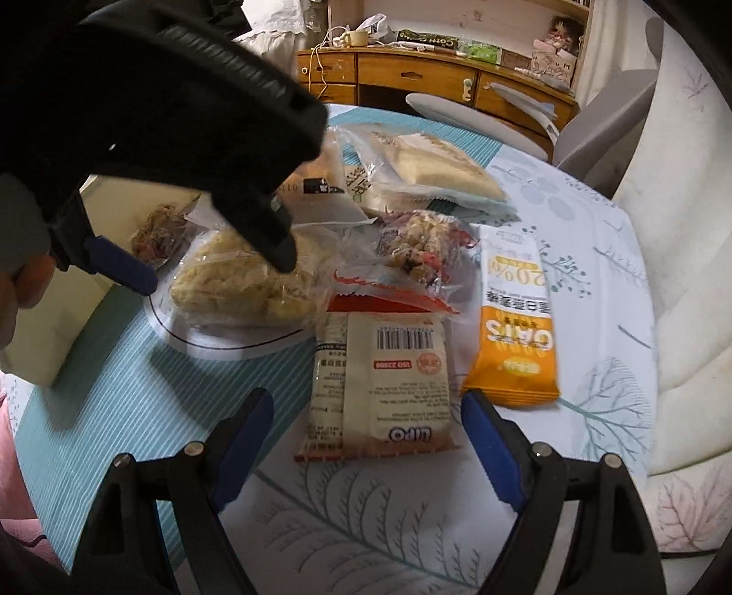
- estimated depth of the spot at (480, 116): 12.3 inches.
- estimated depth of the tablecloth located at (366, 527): 3.9 inches.
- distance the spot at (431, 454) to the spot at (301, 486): 2.4 inches.
